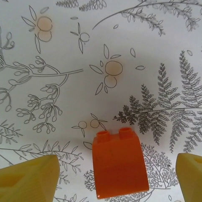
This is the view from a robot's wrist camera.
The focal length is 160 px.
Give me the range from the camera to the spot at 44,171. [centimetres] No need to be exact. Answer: 8 cm
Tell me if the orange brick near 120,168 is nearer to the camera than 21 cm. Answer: yes
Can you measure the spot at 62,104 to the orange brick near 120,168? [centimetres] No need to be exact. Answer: 6 cm
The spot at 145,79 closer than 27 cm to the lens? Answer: yes
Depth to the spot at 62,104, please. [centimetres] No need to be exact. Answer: 12 cm
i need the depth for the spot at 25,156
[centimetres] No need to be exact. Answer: 13 cm
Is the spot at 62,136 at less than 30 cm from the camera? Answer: yes
